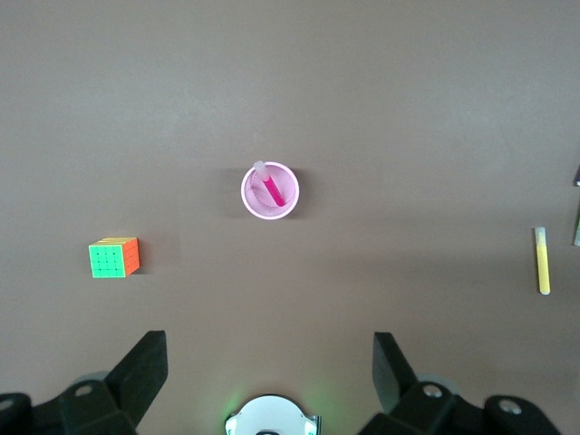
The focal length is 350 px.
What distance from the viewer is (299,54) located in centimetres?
60.0

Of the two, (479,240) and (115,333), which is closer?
(479,240)

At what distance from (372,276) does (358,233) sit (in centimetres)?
9.0

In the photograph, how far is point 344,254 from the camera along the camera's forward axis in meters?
0.662

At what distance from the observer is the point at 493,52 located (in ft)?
1.939

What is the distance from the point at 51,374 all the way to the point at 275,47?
0.787 metres

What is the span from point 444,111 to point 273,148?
307mm

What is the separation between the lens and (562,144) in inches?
24.29

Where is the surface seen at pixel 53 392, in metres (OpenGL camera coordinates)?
(-0.501, -0.360, -0.731)

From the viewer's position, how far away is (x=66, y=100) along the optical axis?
0.622m

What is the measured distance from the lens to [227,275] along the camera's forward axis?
0.675 meters

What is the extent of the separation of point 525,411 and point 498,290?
66.8cm

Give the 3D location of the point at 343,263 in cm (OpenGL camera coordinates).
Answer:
(9.5, -7.9, -66.5)

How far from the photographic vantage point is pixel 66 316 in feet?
2.293

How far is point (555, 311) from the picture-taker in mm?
672
